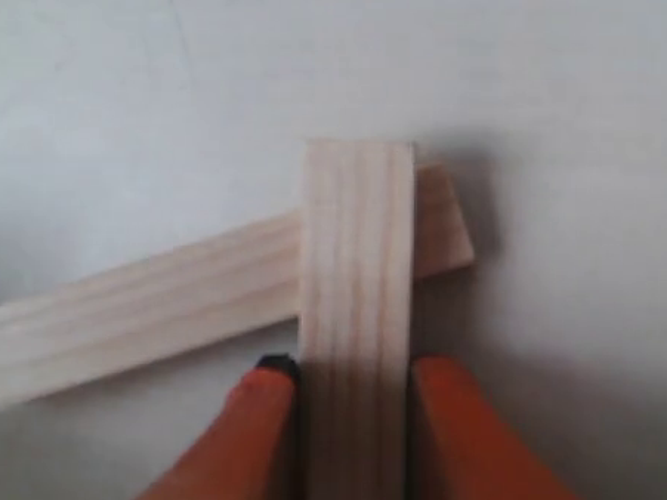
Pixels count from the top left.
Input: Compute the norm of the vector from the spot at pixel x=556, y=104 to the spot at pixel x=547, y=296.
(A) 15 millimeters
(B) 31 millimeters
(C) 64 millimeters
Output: B
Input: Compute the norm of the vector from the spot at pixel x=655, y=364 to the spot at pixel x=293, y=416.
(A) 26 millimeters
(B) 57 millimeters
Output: B
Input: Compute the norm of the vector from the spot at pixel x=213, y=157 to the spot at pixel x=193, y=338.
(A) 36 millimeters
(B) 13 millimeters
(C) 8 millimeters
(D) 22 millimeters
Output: A
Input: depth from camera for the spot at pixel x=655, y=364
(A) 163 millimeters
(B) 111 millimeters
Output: B
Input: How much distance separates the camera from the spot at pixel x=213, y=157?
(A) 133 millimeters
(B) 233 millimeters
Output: A
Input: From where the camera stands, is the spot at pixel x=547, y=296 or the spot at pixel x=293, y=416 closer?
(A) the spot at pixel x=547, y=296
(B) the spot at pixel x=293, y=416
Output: B
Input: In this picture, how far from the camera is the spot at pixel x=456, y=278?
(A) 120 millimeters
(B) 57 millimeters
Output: A
